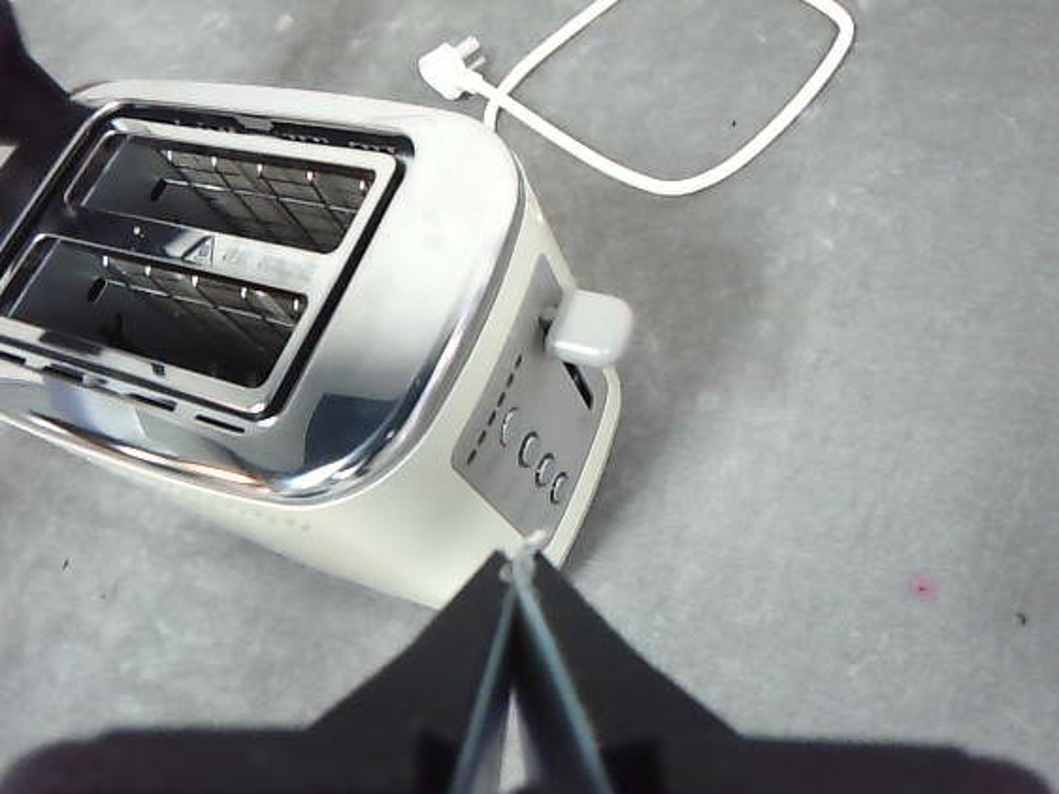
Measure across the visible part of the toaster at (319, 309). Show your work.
Physical span ≈ 26.8 cm
Opposite edges: (42, 175), (608, 449)
Span in pixels = √((608 - 42)² + (449 - 175)²) = 629 px
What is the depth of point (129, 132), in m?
0.359
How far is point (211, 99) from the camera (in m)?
0.347
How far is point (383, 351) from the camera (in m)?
0.265
